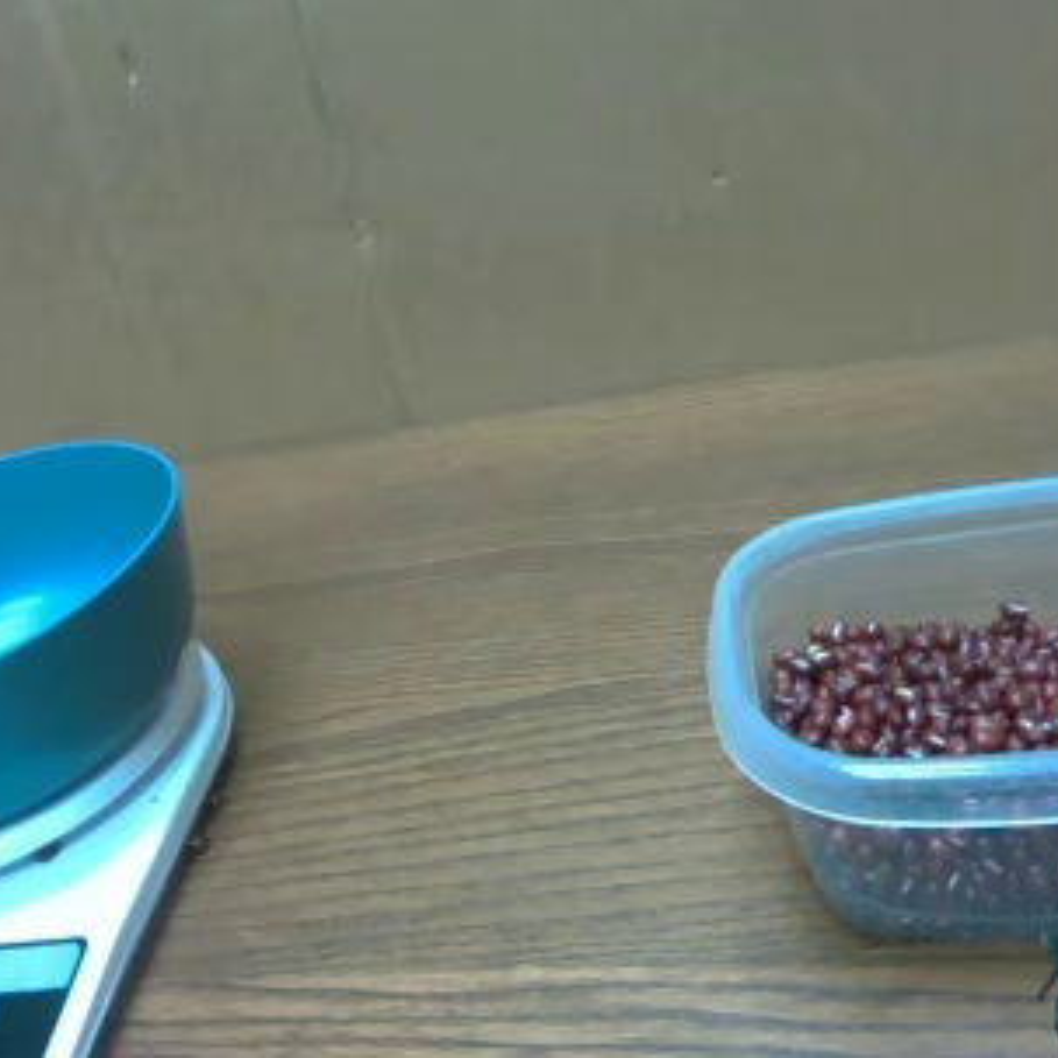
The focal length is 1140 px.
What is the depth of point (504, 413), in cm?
64.4
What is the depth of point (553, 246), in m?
0.604
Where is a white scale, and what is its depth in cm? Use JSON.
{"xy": [82, 864], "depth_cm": 34.8}
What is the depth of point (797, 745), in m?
0.260
